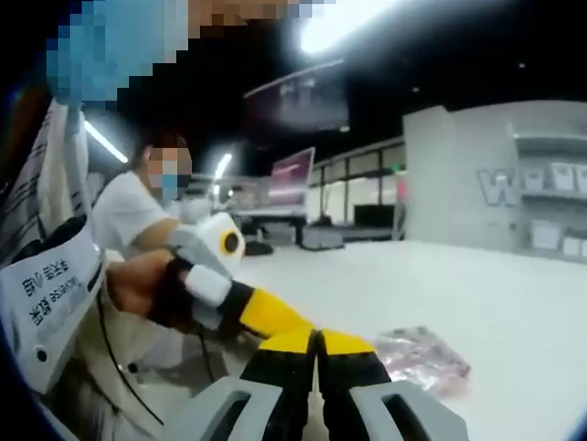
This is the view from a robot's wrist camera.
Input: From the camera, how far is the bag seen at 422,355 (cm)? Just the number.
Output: 12.5
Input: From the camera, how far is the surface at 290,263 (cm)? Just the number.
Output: 48.2
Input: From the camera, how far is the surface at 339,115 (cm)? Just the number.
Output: 68.5
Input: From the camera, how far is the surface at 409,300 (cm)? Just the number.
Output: 25.3
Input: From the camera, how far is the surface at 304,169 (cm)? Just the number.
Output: 78.6
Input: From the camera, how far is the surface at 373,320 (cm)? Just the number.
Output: 20.5
